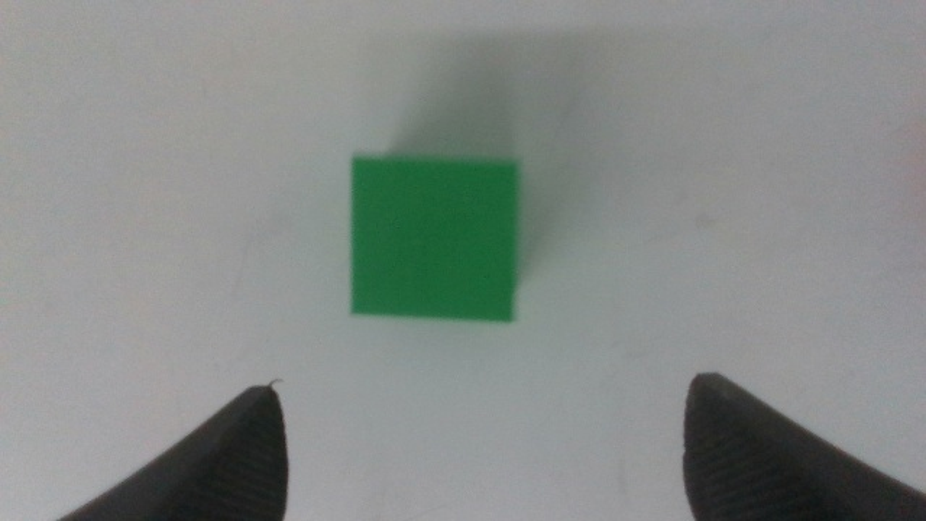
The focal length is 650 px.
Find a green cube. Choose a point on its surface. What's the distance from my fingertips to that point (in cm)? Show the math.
Where the fingertips would meet: pixel (490, 421), depth ≈ 11.9 cm
Green cube: pixel (436, 204), depth ≈ 18.7 cm
Forward = object depth − fingertip depth = 18.7 − 11.9 = 6.8 cm
Right of the fingertips ≈ -1.3 cm
Down from the fingertips ≈ -4.5 cm
Straight-line distance = √(forward² + right² + down²) = √(6.8² + (-1.3)² + (-4.5)²) = 8.3 cm
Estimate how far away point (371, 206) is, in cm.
18.8
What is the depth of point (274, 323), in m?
0.248
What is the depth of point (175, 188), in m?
0.243
